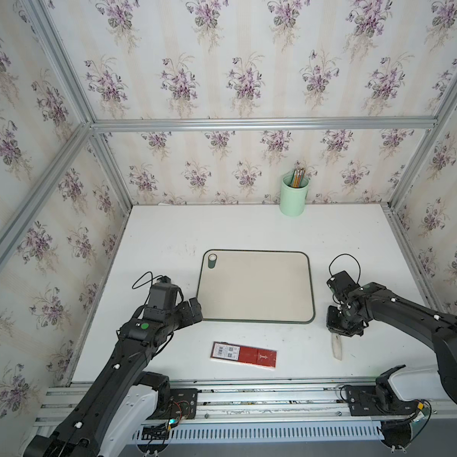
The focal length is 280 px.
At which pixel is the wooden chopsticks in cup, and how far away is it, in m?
(298, 174), 1.106 m
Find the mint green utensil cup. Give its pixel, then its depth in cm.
(293, 199), 114.0 cm
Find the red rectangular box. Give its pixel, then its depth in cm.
(256, 356), 81.2 cm
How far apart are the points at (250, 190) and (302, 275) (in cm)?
45.0
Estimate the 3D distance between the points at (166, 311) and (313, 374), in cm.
46.0
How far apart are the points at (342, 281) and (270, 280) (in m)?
0.30
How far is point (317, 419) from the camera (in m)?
0.73
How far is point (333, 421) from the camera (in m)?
0.74
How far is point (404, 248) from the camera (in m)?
1.11
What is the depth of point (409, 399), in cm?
60.5
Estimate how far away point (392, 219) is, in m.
1.22
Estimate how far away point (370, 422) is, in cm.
72.2
